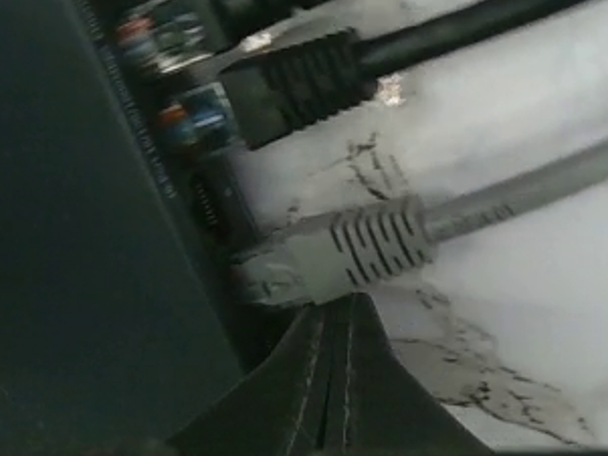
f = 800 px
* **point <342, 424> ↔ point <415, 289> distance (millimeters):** 63
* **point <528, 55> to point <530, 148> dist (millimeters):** 16
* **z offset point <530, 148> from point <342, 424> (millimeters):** 43
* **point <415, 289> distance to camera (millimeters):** 147
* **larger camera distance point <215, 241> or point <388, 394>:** point <215, 241>
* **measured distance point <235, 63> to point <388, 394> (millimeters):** 56
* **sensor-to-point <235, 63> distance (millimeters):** 122
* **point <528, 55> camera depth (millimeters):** 124
